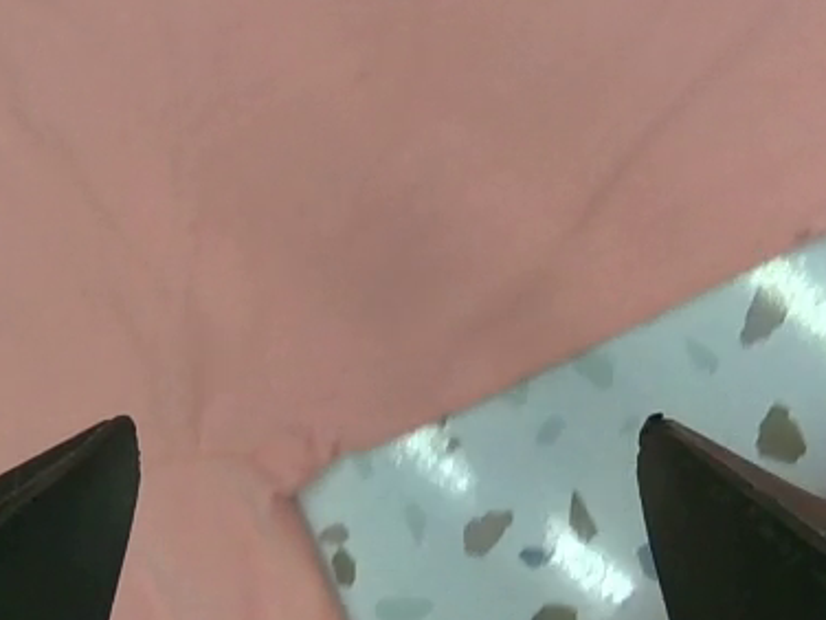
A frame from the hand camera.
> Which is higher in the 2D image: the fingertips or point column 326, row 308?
Point column 326, row 308.
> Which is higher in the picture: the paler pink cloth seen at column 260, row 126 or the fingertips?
The paler pink cloth seen at column 260, row 126.
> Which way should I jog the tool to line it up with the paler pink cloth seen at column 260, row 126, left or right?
Left.
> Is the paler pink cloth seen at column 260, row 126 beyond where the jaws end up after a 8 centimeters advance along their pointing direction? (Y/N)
Y.
